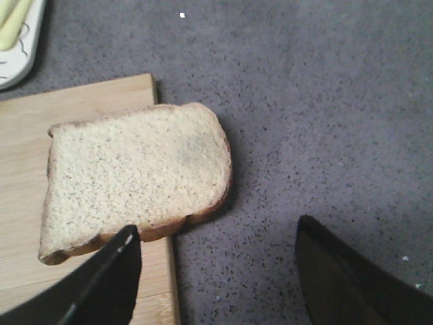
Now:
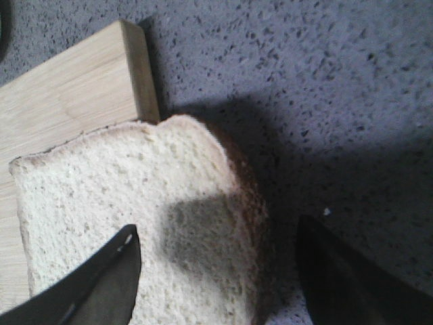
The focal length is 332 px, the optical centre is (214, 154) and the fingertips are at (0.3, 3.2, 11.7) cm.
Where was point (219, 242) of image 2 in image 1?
[210, 153]
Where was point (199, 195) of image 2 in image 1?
[200, 134]
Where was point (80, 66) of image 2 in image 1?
[114, 89]
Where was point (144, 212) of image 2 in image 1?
[165, 144]
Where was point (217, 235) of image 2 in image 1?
[209, 150]
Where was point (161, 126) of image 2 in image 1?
[182, 106]
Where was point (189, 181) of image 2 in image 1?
[196, 129]
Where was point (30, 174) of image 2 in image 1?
[69, 132]
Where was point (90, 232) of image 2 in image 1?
[121, 158]
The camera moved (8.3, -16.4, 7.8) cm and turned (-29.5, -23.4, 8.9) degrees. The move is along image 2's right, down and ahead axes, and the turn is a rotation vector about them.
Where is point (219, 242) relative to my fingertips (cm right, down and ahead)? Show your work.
In image 1: (210, 153)
Lens distortion: small
Without the rotation = (210, 153) rotated by (29.5, 23.4, -8.9) degrees = (351, -58)
Shift in y = -58 - 242 = -300 px
Pixels from centre = -58 - 154 = -212 px
Depth = (focal length × move down - pixels from centre × move ahead) / shift = (332 × (-16.4) - (-212) × 7.8) / (-300) = (-5444.8 - (-1653.6)) / (-300) = -3791.2 / (-300) = 12.6 cm
Right of the camera = (x - centre x) × depth / focal length = (219 - 214) × 12.6 / 332 = 0.2 cm
Down from the camera = (y - centre y) × depth / focal length = (242 - 154) × 12.6 / 332 = 3.3 cm
From the fingertips = (right, down, depth) - fingertips = (0.2, 3.3, 12.6) - (0.3, 3.2, 11.7) = (-0.1, 0.1, 0.9) cm
Is that point where the fingertips would close? maybe
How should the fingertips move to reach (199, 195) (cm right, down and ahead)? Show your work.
In image 1: (200, 134)
Lens distortion: small
Without the rotation = (200, 134) rotated by (29.5, 23.4, -8.9) degrees = (336, -82)
Shift in y = -82 - 195 = -277 px
Pixels from centre = -82 - 154 = -236 px
Depth = (focal length × move down - pixels from centre × move ahead) / shift = (332 × (-16.4) - (-236) × 7.8) / (-277) = (-5444.8 - (-1840.8)) / (-277) = -3604 / (-277) = 13.0 cm
Right of the camera = (x - centre x) × depth / focal length = (199 - 214) × 13.0 / 332 = -0.6 cm
Down from the camera = (y - centre y) × depth / focal length = (195 - 154) × 13.0 / 332 = 1.6 cm
From the fingertips = (right, down, depth) - fingertips = (-0.6, 1.6, 13.0) - (0.3, 3.2, 11.7) = (-0.9, -1.6, 1.3) cm
Is that point where the fingertips would close? no
